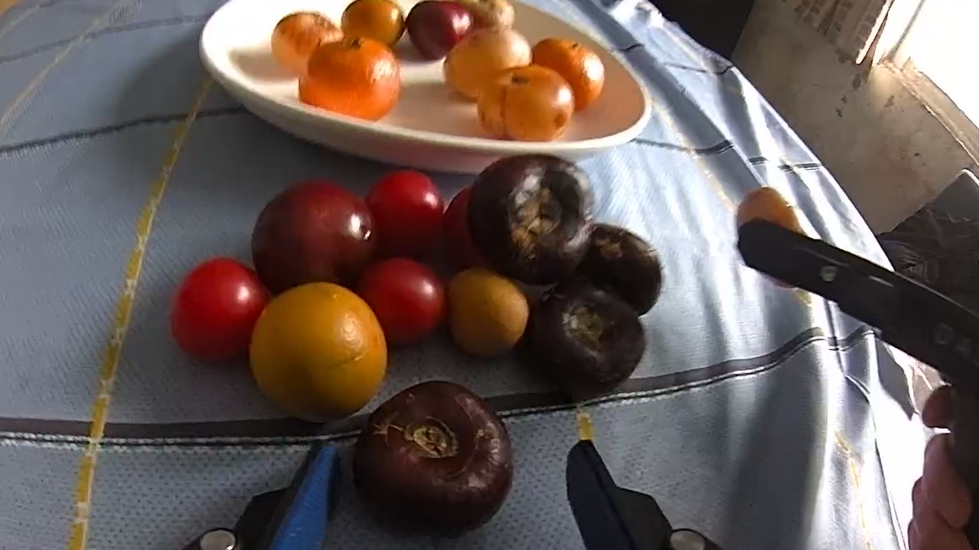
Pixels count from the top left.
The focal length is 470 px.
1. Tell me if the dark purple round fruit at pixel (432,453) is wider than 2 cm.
Yep.
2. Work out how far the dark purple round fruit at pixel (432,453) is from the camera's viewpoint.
Approx. 11.4 cm.
